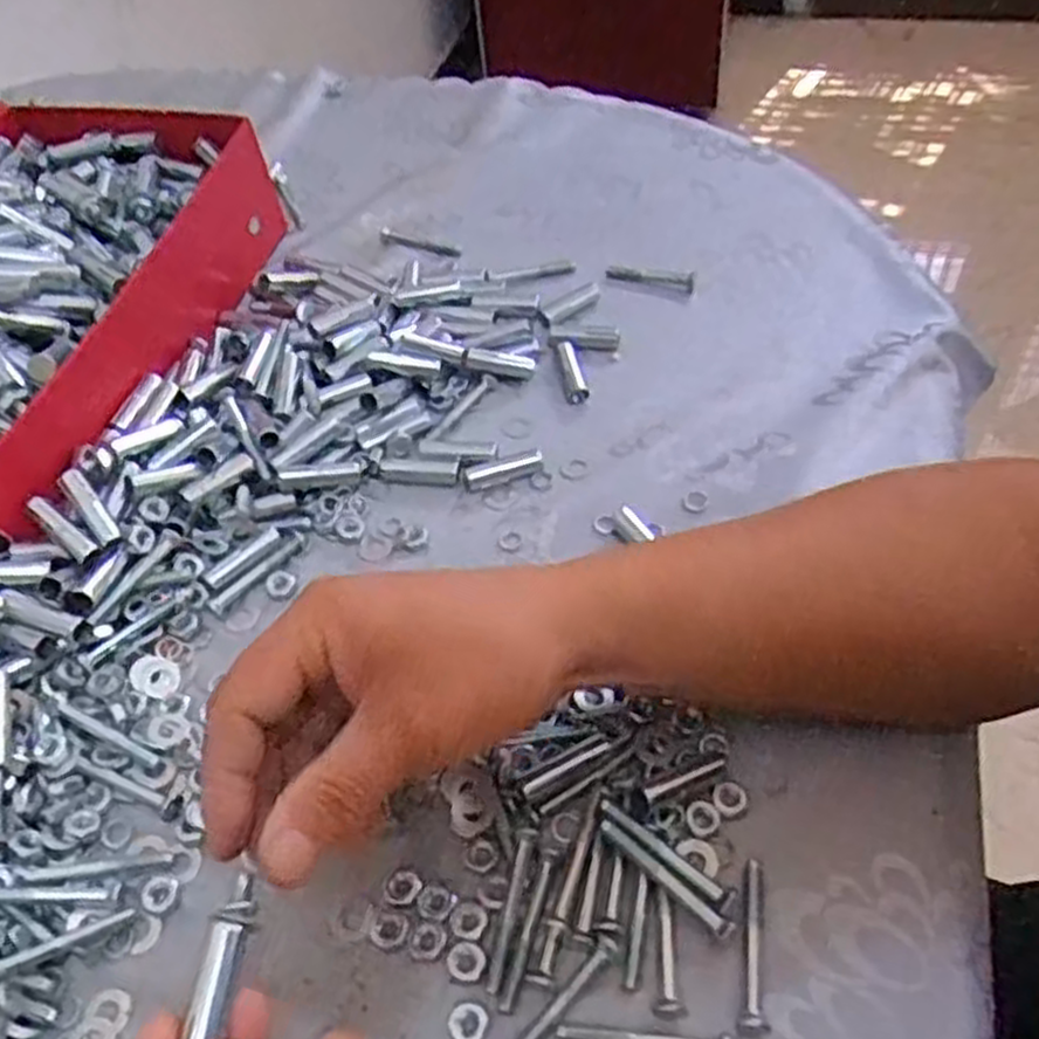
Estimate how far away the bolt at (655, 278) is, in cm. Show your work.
Opposite edges: (605, 274), (695, 282)
Actual size ≈ 5.4 cm
Size in the image = √((695 − 605)² + (282 − 274)²) = 90 px
Focal length ≈ 930 px
Distance from the camera = focal length × actual size / size in the image = 930 × 5.4 / 90 = 55.8 cm
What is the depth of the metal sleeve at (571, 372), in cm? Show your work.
Opposite edges: (563, 341), (579, 403)
Actual size ≈ 3.5 cm
Size in the image = √((579 − 563)² + (403 − 341)²) = 64 px
Distance from the camera = focal length × actual size / size in the image = 930 × 3.5 / 64 = 50.9 cm
